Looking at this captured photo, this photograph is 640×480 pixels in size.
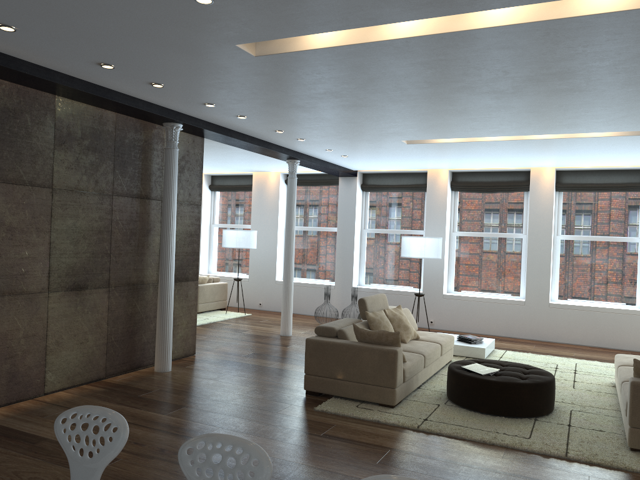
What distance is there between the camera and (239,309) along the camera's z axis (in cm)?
1206

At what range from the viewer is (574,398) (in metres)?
5.97

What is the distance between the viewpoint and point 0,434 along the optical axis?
14.2ft

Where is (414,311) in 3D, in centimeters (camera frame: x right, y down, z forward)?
(181, 137, 1060)

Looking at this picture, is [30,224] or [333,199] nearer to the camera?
[30,224]

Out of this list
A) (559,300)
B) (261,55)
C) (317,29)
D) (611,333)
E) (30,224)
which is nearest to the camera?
(317,29)

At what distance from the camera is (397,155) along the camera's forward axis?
28.9 feet

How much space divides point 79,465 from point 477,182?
30.0 feet

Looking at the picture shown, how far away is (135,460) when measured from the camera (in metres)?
3.93

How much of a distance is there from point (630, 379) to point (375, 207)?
7.19 m

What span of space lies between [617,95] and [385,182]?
21.2ft

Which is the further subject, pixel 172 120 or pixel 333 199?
pixel 333 199

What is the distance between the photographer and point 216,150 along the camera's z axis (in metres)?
9.14

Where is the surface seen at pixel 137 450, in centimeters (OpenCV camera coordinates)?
(-135, 156, 411)

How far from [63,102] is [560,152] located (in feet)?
21.1

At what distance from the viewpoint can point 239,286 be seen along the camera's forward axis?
12365mm

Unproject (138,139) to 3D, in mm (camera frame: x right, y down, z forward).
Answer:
(-2075, -1146, 6333)

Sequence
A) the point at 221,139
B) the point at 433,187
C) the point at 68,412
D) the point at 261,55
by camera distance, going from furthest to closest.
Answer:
the point at 433,187 > the point at 221,139 > the point at 261,55 > the point at 68,412

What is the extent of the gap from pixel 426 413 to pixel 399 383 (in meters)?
0.38

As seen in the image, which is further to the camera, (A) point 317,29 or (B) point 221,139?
(B) point 221,139

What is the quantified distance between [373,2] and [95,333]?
449 cm

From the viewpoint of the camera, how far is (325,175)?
11786 mm

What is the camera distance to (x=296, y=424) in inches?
191
